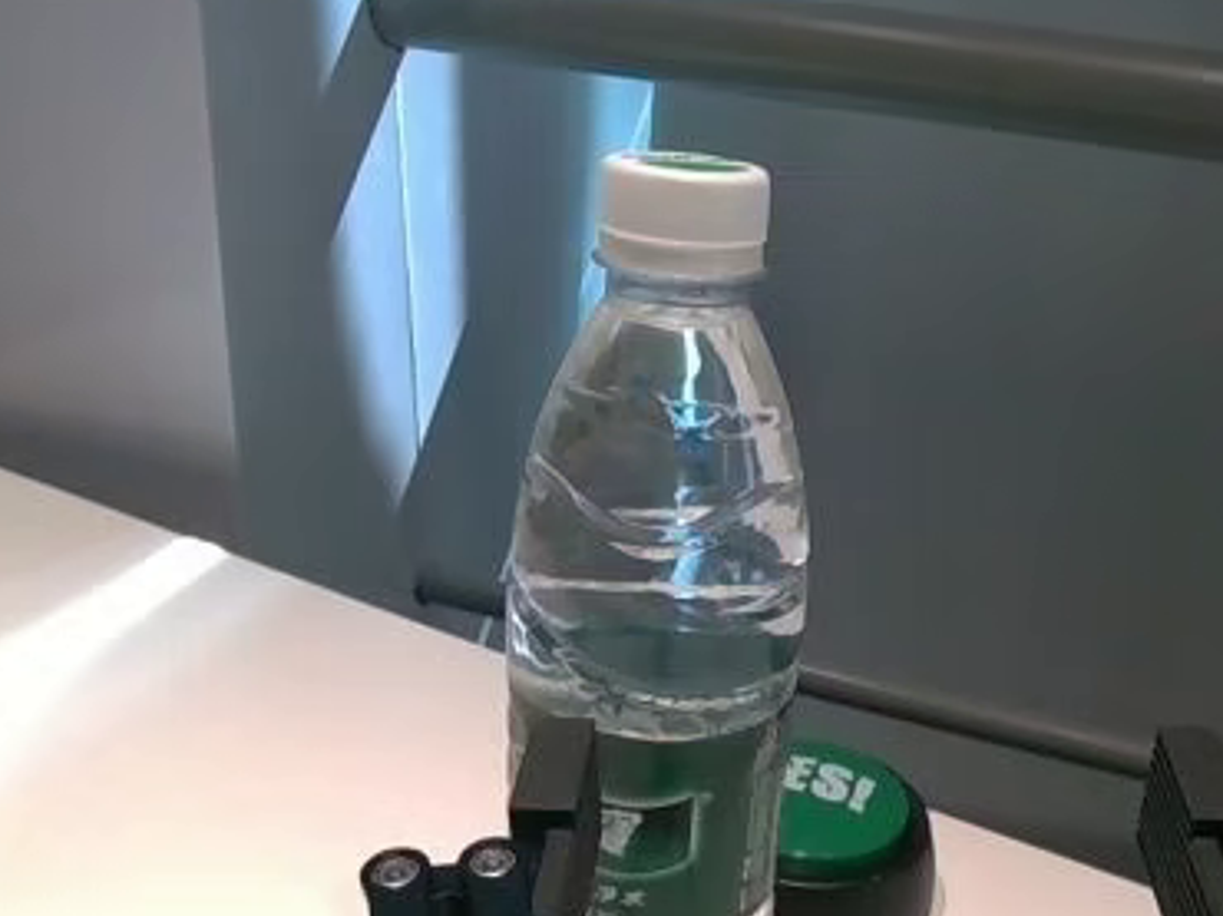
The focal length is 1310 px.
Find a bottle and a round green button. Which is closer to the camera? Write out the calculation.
Bottle: at (659, 553), depth ≈ 22.4 cm
Round green button: at (841, 801), depth ≈ 38.6 cm
Compare the depths: 22.4 < 38.6
Answer: bottle
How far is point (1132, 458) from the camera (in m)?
0.903
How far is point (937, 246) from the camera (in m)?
0.887
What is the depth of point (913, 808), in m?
0.395
